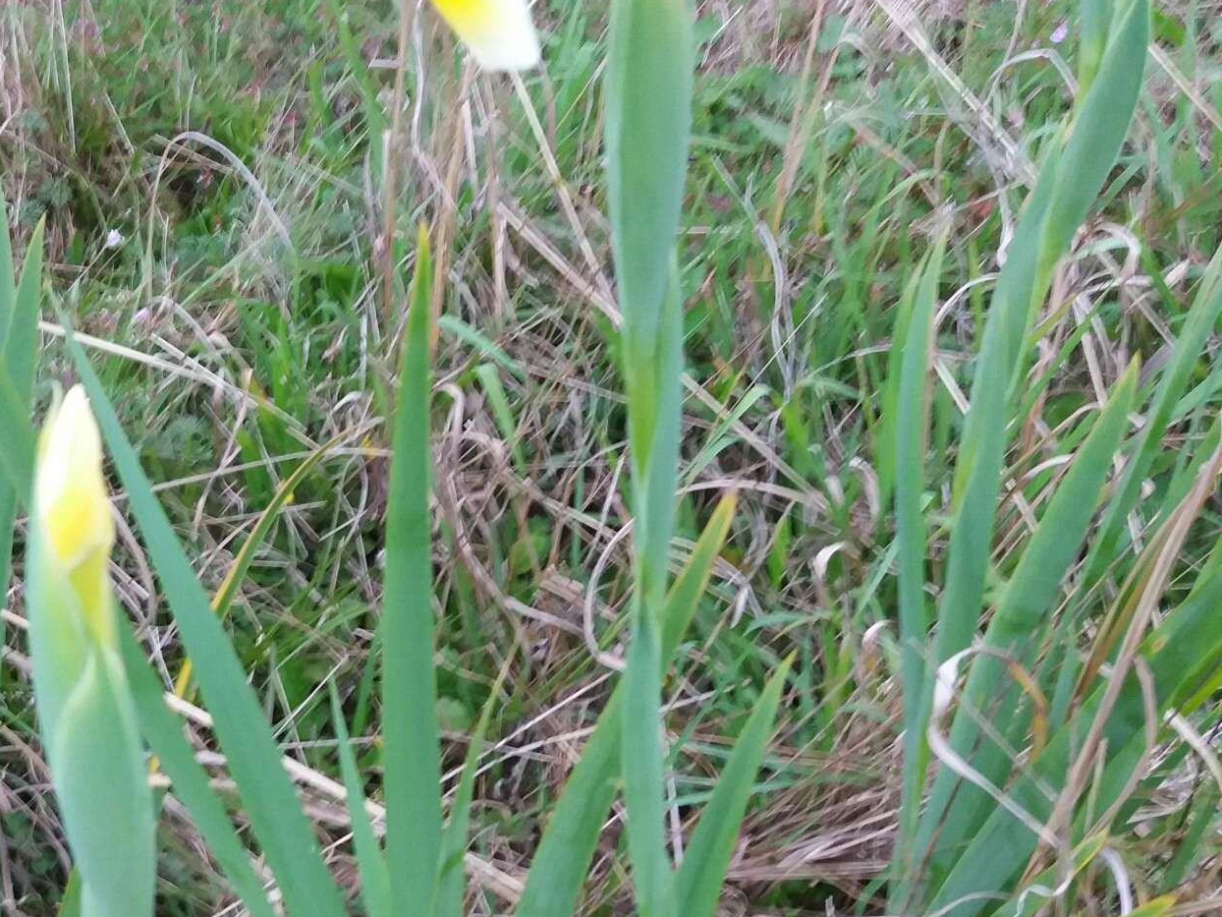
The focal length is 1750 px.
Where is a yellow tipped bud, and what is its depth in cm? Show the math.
Location: (76, 504)
Opposite edges: (62, 397), (96, 631)
Span in pixels = sqrt((96 - 62)**2 + (631 - 397)**2) = 236 px
True span ~ 5.4 cm
Depth = focal length * true span / span in pixels = 1750 * 5.4 / 236 = 40.0 cm
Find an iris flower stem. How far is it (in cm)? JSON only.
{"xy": [645, 318], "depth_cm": 46.5}
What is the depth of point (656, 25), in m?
0.425
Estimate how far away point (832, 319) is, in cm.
125.3
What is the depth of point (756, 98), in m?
1.529
